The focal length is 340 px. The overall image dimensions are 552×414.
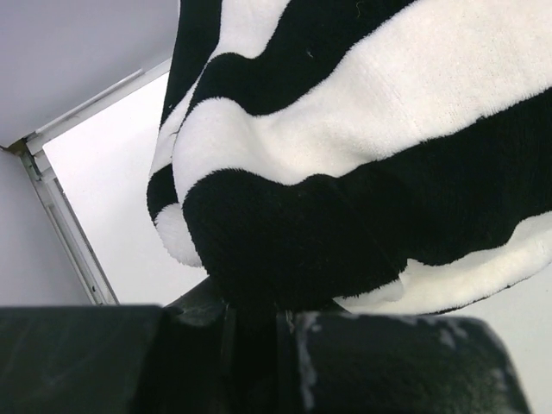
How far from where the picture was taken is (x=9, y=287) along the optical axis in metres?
0.349

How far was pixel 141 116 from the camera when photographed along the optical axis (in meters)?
0.457

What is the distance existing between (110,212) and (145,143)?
100 mm

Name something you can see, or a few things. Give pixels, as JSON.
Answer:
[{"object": "striped fabric", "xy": [362, 172]}]

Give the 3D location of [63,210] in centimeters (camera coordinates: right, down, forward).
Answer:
(-29.4, 0.8, 45.2)

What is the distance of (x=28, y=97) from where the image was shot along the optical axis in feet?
1.369

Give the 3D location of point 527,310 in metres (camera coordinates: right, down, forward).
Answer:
(0.285, 0.124, 0.392)

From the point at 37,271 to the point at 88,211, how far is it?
0.295 ft

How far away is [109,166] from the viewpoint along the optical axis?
0.447 meters

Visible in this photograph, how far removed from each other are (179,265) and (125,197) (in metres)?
0.116

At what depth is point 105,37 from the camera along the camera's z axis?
1.328ft

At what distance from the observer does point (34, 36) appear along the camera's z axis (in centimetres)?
36.0

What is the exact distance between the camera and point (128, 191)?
1.441 ft

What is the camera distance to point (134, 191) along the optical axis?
1.439ft

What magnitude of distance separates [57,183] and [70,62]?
0.518 feet
